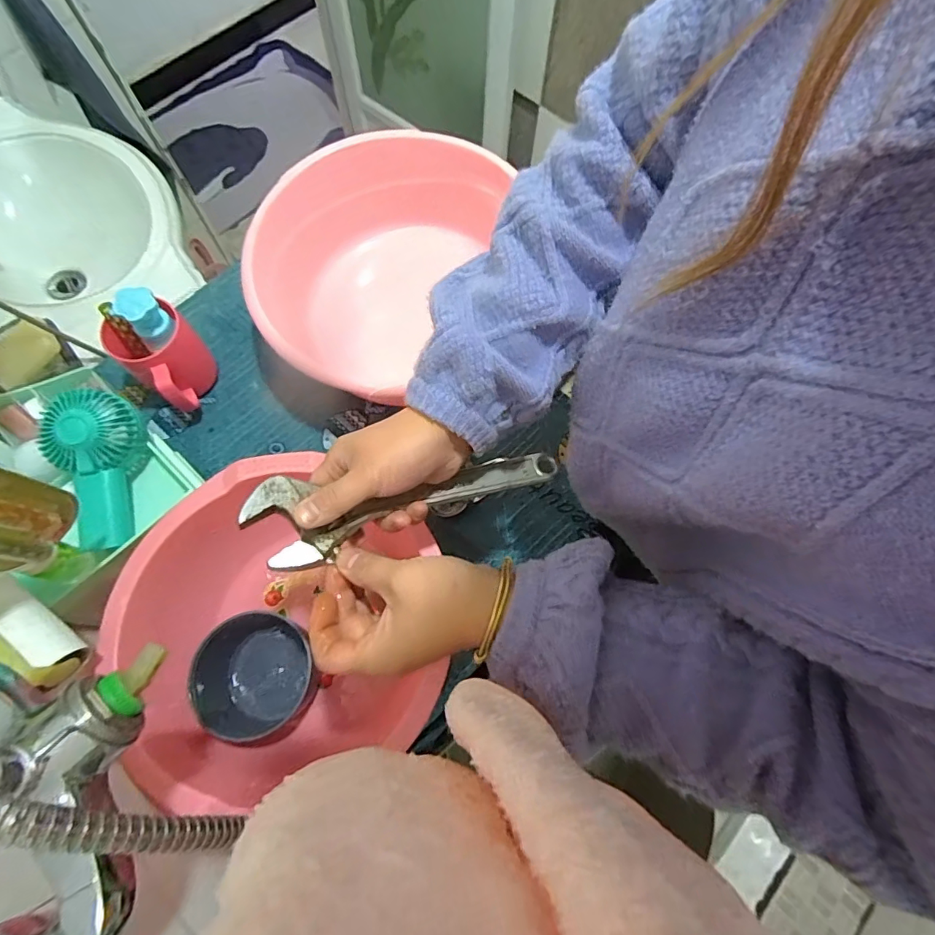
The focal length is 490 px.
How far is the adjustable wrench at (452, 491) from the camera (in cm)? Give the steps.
Edges: (243, 505), (551, 479)
Real span across the line of sight ≈ 22.6 cm
Span in the image = √((551 - 243)² + (505 - 479)²) = 309 px
Depth = focal length · real span / span in the image = 490 · 22.6 / 309 = 35.8 cm
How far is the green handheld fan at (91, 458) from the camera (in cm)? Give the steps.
Edges: (66, 390), (128, 540)
Real span across the line of sight ≈ 14.6 cm
Span in the image = √((128 - 66)² + (540 - 390)²) = 162 px
Depth = focal length · real span / span in the image = 490 · 14.6 / 162 = 44.2 cm
